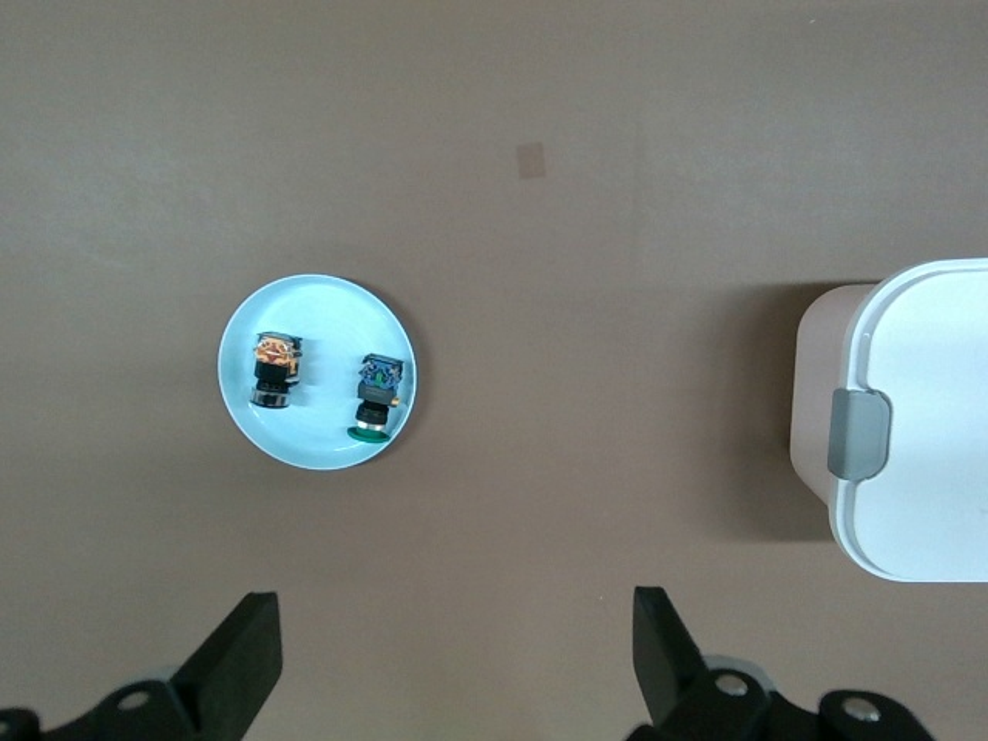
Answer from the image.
Check whether the width of the plate at (315,309) is under 50 centimetres. Answer yes or no.
yes
Camera distance of the plate at (315,309) (centimeters)?
56.3
At what distance from the camera does the orange switch at (274,371) appear (centimeters)?
55.0
